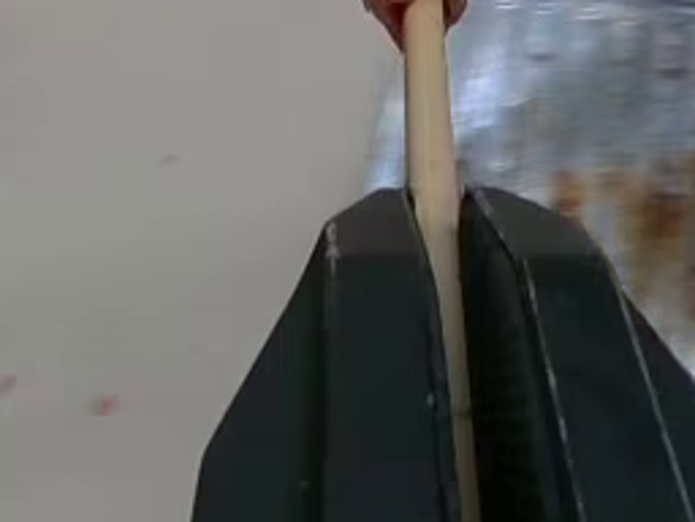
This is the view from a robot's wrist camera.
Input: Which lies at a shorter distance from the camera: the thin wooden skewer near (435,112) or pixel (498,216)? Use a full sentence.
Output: Between the thin wooden skewer near (435,112) and pixel (498,216), the one closer to the camera is pixel (498,216).
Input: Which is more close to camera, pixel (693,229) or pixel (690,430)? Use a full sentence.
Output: Pixel (693,229) and pixel (690,430) differ in depth, and the closer of them is pixel (690,430).
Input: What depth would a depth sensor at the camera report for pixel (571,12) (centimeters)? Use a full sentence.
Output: The distance from the camera to pixel (571,12) comes out to 31.6cm.
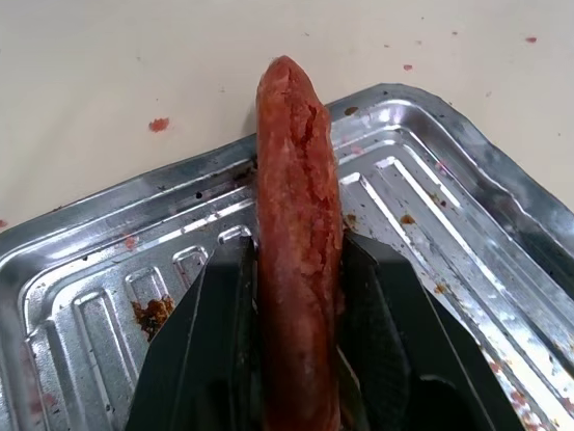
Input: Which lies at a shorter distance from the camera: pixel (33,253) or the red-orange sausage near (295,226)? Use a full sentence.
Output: Between pixel (33,253) and the red-orange sausage near (295,226), the one closer to the camera is the red-orange sausage near (295,226).
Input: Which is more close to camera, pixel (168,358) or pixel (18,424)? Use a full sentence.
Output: Pixel (168,358) and pixel (18,424) differ in depth, and the closer of them is pixel (168,358).
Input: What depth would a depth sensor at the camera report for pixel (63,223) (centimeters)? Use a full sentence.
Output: The distance from the camera to pixel (63,223) comes out to 10.9cm.
